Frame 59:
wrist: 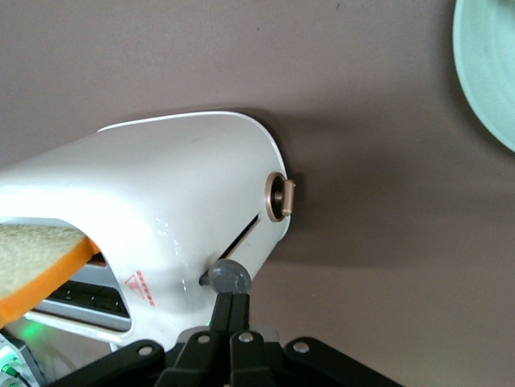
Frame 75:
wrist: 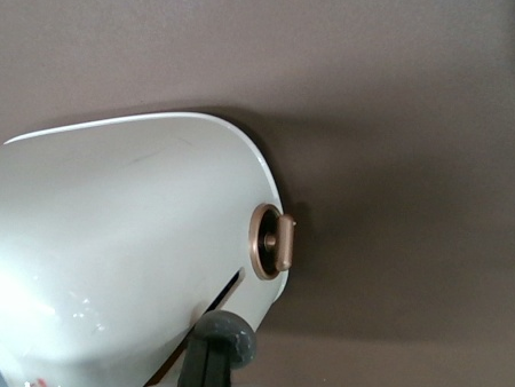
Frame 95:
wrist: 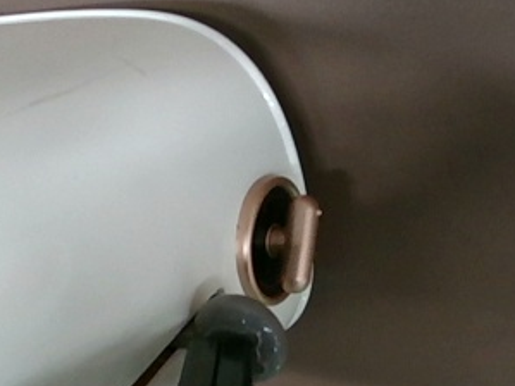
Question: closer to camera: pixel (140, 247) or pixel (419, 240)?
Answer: Pixel (140, 247).

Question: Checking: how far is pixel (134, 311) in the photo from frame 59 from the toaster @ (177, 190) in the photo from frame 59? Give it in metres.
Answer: 0.079 m.

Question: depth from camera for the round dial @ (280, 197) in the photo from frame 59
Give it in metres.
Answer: 0.262 m.

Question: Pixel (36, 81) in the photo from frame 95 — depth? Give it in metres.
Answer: 0.170 m.

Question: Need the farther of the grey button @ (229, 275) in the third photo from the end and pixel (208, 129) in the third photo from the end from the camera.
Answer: Pixel (208, 129) in the third photo from the end.

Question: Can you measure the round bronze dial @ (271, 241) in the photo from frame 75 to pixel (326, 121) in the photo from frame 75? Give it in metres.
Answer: 0.070 m.

